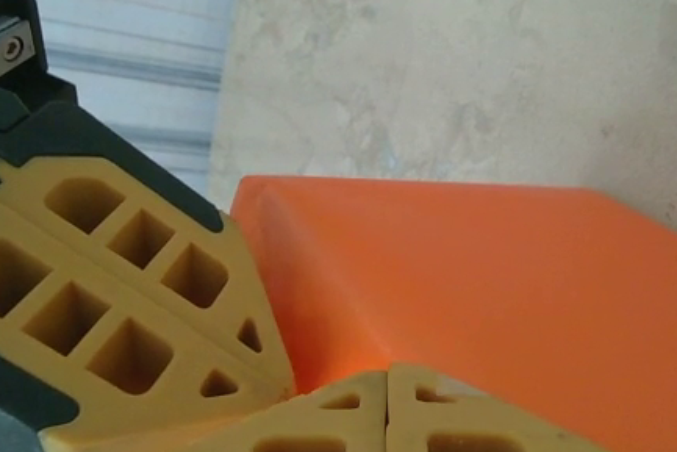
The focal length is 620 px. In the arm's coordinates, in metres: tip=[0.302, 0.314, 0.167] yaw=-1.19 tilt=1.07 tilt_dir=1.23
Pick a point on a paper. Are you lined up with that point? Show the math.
Paper: at (565, 304)
Spot straight below the gripper: (535, 375)
Offset right in the picture ≈ -0.014 m (as if seen from straight overhead; perspective puts the point's pixel right of the landing spot)
Offset up in the picture ≈ 0.011 m
Picture right, in the arm's axes = (cos(yaw), sin(yaw)) = (cos(-1.19), sin(-1.19)) = (0.372, -0.928)
Picture up, in the arm's axes = (-sin(yaw), cos(yaw)) = (0.928, 0.372)
Move = offset right * picture right + offset up * picture up = -0.014 * (0.372, -0.928) + 0.011 * (0.928, 0.372) = (0.005, 0.017) m
Target = tip + move = (0.302, 0.314) + (0.005, 0.017) = (0.307, 0.331) m
Length of the move = sqrt(0.005^2 + 0.017^2) = 0.018 m
Lined up (within 0.02 m)? 0.018 < 0.02, so yes
